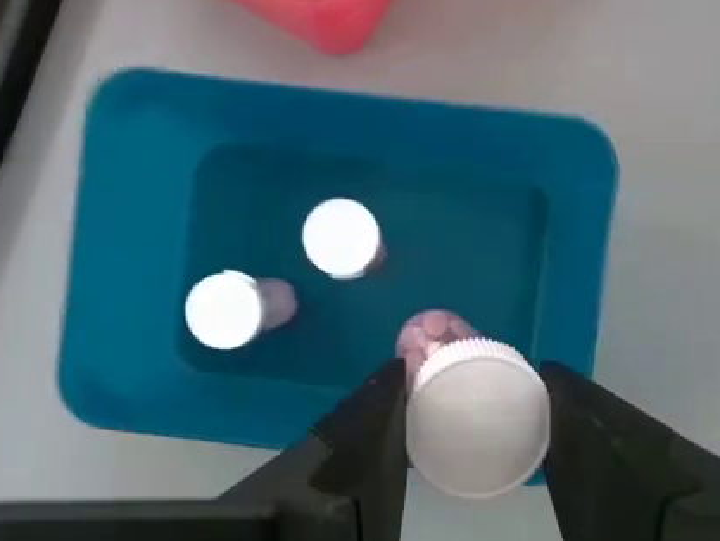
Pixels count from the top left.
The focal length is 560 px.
Of the blue bin at (577, 230) and the white-capped medicine bottle at (472, 415), the camera is closer to the white-capped medicine bottle.
The distance of the blue bin at (577, 230) from the white-capped medicine bottle at (472, 415) is about 0.14 m.
distance from the spot at (555, 82) to the spot at (572, 311) is roughly 0.11 m
The 3D distance between the spot at (120, 413) and the spot at (468, 464) comes to 0.16 m.
The distance between the lens and the spot at (370, 372) is 0.26 m.
In this image, the depth of the spot at (572, 311) is roughly 0.21 m.
Measured from the camera, the spot at (555, 82) sits behind the spot at (468, 464) by 0.15 m.
